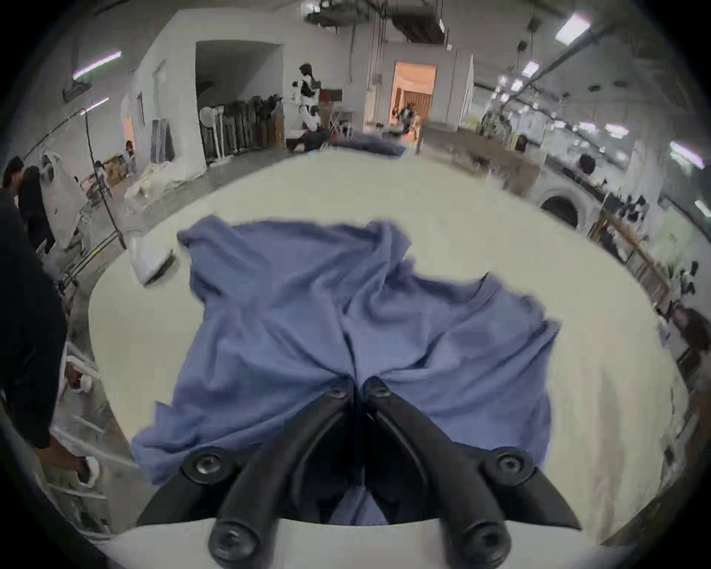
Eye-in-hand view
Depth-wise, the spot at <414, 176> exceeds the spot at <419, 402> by 41.4 cm.
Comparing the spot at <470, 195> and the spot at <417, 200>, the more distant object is the spot at <470, 195>.
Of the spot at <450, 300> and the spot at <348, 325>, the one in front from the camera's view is the spot at <348, 325>.
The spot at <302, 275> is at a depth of 21.4 cm.
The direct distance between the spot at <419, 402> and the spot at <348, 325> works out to 7.9 cm.
